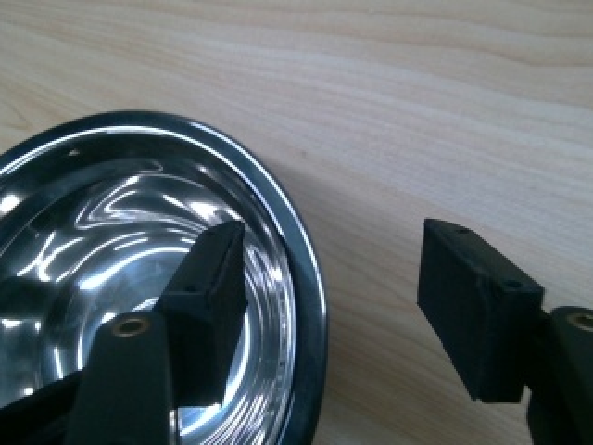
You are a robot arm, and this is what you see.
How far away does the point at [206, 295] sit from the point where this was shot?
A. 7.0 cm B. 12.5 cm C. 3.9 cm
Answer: A
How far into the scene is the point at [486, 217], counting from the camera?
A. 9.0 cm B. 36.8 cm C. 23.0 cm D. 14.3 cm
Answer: D
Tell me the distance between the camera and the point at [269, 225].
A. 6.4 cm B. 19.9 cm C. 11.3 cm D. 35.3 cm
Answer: C
